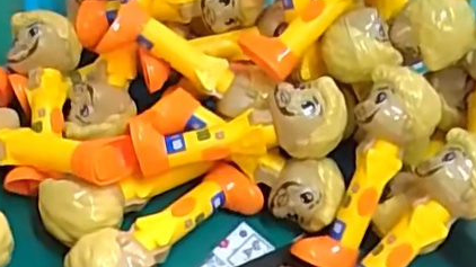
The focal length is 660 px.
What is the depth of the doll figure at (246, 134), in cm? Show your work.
Opposite edges: (129, 135), (346, 112)
Real size ≈ 12.6 cm
Size in the image = √((346 - 129)² + (135 - 112)²) = 218 px
Depth = focal length · real size / size in the image = 660 · 12.6 / 218 = 38.1 cm
